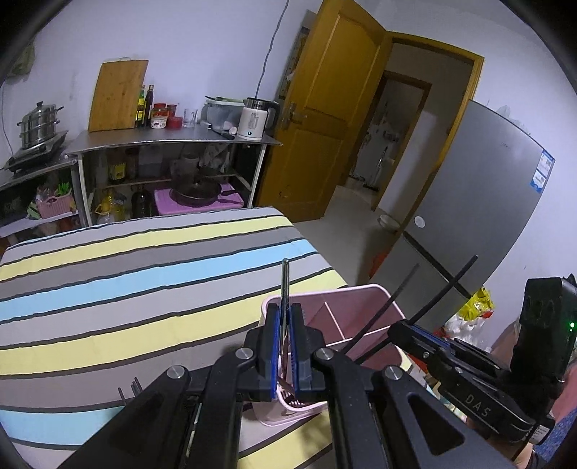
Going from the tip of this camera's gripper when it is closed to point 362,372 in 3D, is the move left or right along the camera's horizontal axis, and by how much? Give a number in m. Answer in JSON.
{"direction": "right", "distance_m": 0.029}

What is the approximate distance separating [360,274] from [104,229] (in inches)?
65.79

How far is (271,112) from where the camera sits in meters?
1.047

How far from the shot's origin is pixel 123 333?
22.7 cm

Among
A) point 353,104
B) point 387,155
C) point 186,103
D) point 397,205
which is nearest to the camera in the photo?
point 186,103

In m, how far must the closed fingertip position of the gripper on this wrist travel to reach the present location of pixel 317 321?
0.110

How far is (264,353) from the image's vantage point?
0.264ft

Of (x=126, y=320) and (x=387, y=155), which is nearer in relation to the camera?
(x=126, y=320)

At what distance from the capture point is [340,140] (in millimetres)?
1601

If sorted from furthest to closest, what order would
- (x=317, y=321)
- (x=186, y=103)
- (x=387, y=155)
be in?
(x=387, y=155), (x=186, y=103), (x=317, y=321)

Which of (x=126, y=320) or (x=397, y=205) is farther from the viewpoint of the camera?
(x=397, y=205)

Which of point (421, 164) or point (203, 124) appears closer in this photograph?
point (203, 124)

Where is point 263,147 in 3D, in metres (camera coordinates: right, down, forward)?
(-0.126, -0.599, 1.162)

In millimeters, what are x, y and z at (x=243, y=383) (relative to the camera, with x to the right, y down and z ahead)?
(-15, 47, 68)

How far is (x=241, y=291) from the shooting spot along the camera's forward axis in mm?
353

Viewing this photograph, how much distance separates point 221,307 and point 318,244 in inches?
61.79

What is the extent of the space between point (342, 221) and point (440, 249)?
151.3 centimetres

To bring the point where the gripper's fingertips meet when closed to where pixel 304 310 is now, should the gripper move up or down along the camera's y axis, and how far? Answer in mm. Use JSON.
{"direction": "down", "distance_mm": 23}

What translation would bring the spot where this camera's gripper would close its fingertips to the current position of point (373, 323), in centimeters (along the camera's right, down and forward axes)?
(8.2, 3.1, 5.6)

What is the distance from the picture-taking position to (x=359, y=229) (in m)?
2.298

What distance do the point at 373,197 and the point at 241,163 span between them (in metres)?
2.608

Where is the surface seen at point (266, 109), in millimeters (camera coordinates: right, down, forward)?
(-104, -770, 1021)

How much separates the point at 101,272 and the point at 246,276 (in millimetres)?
266

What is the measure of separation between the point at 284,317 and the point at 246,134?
117.5cm

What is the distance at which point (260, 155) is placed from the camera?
3.940ft

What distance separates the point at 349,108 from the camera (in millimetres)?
1395

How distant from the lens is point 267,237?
19.26 inches
